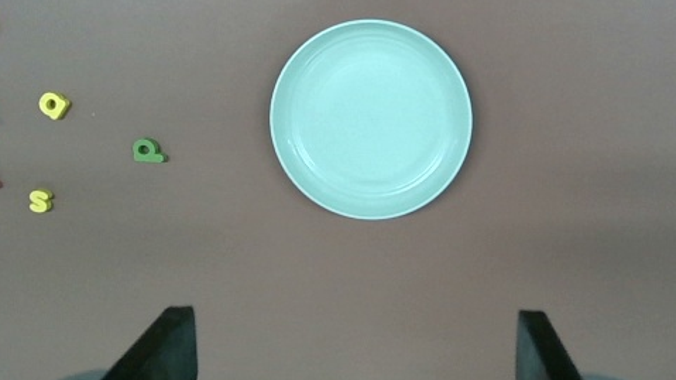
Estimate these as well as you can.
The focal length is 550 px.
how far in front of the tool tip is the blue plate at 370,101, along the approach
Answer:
393 mm
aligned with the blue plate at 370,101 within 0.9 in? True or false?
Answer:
false
